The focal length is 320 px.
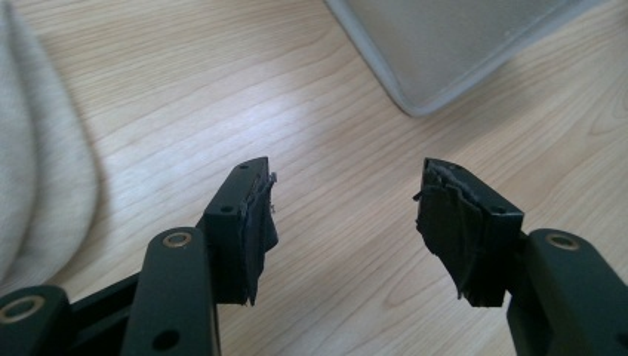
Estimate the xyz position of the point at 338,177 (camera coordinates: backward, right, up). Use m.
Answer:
(-0.153, 0.012, 0.000)

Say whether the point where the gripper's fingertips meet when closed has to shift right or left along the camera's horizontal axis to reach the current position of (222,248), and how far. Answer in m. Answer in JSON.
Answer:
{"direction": "left", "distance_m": 0.032}

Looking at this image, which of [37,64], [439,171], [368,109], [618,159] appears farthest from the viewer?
[618,159]

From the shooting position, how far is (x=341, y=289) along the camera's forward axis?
141mm

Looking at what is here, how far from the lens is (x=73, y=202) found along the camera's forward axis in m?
0.12

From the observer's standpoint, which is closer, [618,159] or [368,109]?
[368,109]

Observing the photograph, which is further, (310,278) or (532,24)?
(310,278)

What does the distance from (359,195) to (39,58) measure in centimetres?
14.3

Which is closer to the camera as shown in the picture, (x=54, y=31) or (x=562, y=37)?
(x=54, y=31)

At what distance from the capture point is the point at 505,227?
71 millimetres

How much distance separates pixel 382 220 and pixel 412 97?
0.06 m

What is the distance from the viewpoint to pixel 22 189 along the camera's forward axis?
0.357 feet

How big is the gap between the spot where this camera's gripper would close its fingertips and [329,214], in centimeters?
3.7

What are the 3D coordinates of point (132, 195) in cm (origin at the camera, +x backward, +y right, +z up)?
(-12.5, -7.0, -0.7)

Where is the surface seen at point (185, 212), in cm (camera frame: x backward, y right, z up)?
(-12.9, -5.1, -1.4)

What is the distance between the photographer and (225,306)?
0.13 m

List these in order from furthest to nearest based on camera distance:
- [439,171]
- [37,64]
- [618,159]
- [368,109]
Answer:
[618,159], [368,109], [37,64], [439,171]

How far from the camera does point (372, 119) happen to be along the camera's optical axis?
16.6cm

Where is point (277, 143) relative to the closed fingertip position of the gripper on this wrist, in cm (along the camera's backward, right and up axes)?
(-3.5, -2.7, 2.2)

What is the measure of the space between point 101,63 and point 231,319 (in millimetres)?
117

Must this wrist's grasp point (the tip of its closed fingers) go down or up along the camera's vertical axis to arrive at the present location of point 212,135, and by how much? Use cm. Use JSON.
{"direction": "up", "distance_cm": 2.5}

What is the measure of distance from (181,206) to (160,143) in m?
0.03

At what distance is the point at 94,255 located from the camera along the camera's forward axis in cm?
11.7

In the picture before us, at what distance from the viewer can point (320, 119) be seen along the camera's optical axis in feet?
0.51

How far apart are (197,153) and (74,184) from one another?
46 mm

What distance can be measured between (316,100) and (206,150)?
0.191ft

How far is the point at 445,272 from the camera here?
0.16 m
